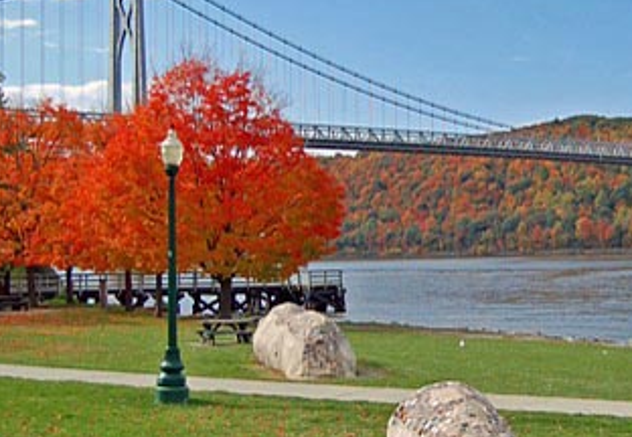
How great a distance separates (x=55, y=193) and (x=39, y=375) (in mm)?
18857

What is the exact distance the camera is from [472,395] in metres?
10.6

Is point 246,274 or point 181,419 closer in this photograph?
point 181,419

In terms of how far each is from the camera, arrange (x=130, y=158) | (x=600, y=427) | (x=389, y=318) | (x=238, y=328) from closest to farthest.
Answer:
(x=600, y=427), (x=238, y=328), (x=130, y=158), (x=389, y=318)

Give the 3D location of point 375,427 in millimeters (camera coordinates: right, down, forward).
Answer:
(595, 2078, 12024)

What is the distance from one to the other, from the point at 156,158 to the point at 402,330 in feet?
25.1

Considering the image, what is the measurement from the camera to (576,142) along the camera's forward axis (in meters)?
78.2

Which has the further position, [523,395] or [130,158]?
[130,158]

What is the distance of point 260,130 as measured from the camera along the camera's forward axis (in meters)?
32.4

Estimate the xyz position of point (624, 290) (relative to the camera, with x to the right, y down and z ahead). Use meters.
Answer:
(14.49, 3.38, 56.03)

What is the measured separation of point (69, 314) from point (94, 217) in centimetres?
303

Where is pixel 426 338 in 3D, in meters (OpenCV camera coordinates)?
(2.46, 2.69, 26.94)

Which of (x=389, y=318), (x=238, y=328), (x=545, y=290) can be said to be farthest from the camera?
(x=545, y=290)

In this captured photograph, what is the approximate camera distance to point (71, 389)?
14776 mm

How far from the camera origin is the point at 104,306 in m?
37.9

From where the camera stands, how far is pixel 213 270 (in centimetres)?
3152

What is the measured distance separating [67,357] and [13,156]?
1841cm

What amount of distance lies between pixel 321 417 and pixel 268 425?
2.45 feet

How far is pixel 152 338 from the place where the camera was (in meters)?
24.3

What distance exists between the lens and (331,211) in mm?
32505

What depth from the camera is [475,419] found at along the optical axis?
33.9 ft

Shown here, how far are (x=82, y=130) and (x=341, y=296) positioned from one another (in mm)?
11472

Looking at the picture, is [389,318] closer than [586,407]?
No
